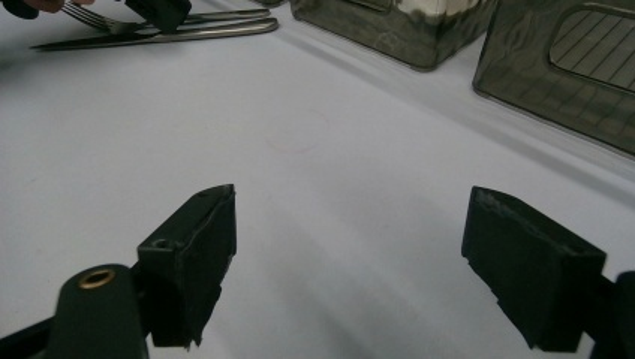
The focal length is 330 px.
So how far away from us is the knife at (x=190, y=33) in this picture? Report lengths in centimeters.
28.9 centimeters
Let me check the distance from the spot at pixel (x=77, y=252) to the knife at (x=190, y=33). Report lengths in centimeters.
21.1 centimeters
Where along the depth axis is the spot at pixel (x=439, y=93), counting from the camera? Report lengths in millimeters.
206 millimeters
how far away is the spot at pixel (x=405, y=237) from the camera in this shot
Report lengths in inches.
5.7 inches
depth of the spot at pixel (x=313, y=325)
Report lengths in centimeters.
12.6 centimeters
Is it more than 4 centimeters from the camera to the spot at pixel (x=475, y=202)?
Yes
